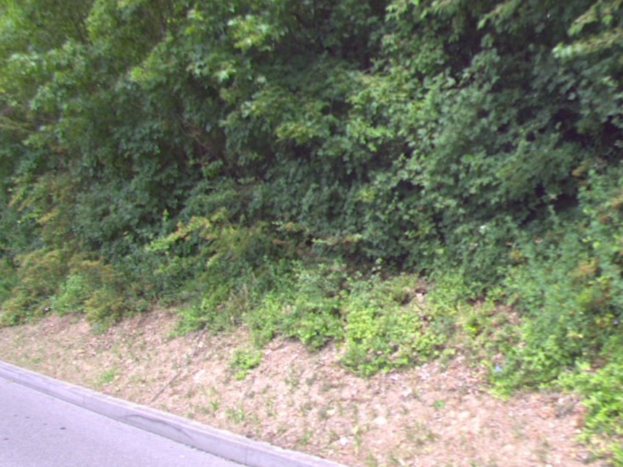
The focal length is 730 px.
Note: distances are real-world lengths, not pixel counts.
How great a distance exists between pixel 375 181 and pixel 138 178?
17.6 ft

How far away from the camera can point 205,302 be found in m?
8.34

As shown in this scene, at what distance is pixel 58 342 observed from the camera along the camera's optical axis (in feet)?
33.2

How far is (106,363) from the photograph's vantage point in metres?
8.56

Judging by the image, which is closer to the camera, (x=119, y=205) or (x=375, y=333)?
(x=375, y=333)

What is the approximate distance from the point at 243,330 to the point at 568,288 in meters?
3.54

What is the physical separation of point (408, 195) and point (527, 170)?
1.53 m

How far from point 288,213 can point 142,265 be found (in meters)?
3.93

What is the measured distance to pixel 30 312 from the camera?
12.4 meters

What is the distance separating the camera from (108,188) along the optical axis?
34.9ft

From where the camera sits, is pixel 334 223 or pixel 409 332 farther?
pixel 334 223

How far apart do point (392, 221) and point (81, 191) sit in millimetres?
6431

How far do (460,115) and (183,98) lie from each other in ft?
13.7

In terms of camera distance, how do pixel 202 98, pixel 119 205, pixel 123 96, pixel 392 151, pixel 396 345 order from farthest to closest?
pixel 119 205 → pixel 123 96 → pixel 202 98 → pixel 392 151 → pixel 396 345

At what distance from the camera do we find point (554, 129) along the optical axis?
236 inches

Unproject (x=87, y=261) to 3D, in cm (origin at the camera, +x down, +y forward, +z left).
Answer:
(42, 1165, 330)

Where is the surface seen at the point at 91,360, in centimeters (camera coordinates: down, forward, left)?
(142, 890, 248)

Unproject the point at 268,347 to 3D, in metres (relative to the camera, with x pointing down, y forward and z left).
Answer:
(1.01, 6.74, 0.37)

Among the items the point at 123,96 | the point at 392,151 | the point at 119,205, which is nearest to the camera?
the point at 392,151

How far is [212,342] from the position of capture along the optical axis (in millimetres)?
7582

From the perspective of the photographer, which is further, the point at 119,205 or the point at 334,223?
the point at 119,205

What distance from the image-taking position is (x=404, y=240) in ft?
22.8

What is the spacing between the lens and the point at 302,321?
21.8ft
